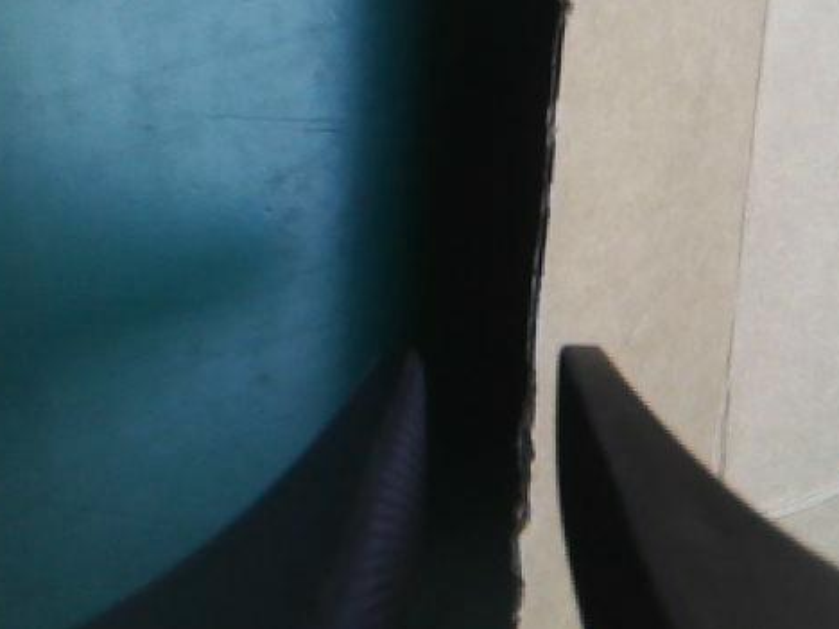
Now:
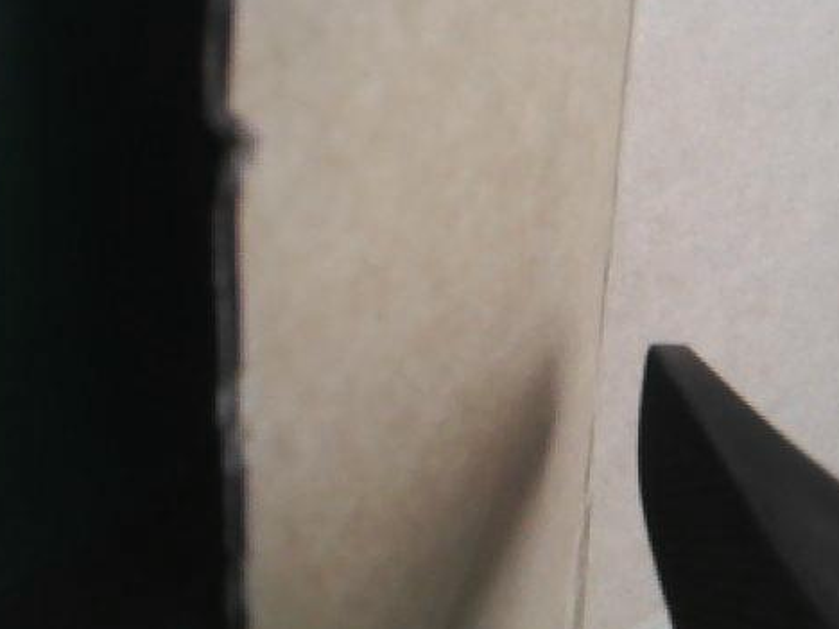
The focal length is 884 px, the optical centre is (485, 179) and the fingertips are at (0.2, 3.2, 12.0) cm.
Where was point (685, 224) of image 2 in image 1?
[798, 188]
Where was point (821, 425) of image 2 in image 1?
out of view
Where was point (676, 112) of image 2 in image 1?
[792, 105]
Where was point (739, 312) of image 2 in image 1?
[834, 263]
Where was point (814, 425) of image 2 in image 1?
out of view
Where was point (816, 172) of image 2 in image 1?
out of view
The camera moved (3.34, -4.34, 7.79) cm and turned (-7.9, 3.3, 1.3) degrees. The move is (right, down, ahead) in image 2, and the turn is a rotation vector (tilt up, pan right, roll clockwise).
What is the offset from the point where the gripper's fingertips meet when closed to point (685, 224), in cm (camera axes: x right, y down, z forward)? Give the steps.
Match in image 1: (798, 188)
Lens distortion: small
Corrected for the turn = (798, 188) rotated by (7.9, -3.3, -1.3) degrees = (743, 60)
Disparity in y = 60 - 224 = -164 px
Pixels from centre = 60 - 179 = -119 px
Depth = (focal length * move down - pixels from centre * move ahead) / disparity = (884 * (-4.34) - (-119) * 7.79) / (-164) = (-3836.56 - (-927.01)) / (-164) = -2909.55 / (-164) = 17.7 cm
Right of the camera = (x - centre x) * depth / focal length = (685 - 485) * 17.7 / 884 = 4.0 cm
Down from the camera = (y - centre y) * depth / focal length = (224 - 179) * 17.7 / 884 = 0.9 cm
From the fingertips = (right, down, depth) - fingertips = (4.0, 0.9, 17.7) - (0.2, 3.2, 12.0) = (3.8, -2.3, 5.7) cm
Between the fingers? no
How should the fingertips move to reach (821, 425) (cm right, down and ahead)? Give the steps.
Match in image 1: out of view, so can't triangulate
Estimated depth: about 22.7 cm
Right of the camera = (x - centre x) * depth / focal length = (821 - 485) * 22.7 / 884 = 8.6 cm
Down from the camera = (y - centre y) * depth / focal length = (425 - 179) * 22.7 / 884 = 6.3 cm
From the fingertips = (right, down, depth) - fingertips = (8.6, 6.3, 22.7) - (0.2, 3.2, 12.0) = (8.4, 3.1, 10.7) cm
Between the fingers? no
